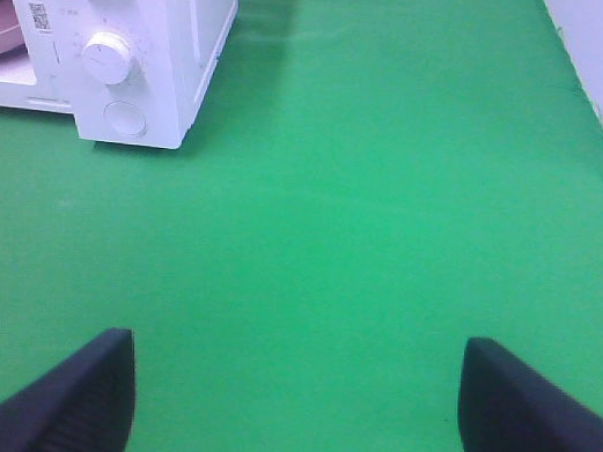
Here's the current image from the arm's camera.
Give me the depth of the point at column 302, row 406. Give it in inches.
14.9 inches
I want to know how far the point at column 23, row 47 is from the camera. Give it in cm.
56.2 centimetres
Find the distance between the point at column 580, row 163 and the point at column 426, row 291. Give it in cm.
24.0 centimetres
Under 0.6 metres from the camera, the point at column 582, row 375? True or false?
true
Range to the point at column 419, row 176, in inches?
21.4 inches
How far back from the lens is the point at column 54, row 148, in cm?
54.1 centimetres
